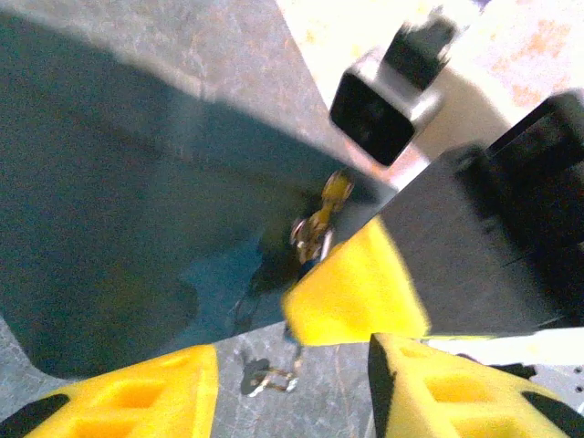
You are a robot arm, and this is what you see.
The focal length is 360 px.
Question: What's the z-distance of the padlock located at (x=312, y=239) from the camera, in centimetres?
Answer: 13.9 centimetres

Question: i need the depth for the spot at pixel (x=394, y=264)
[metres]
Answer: 0.104 metres

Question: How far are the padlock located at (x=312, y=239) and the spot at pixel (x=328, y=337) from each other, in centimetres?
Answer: 4.4 centimetres

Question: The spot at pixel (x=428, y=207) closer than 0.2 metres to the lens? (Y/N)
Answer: Y

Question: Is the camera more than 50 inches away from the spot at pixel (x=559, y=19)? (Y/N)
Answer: N

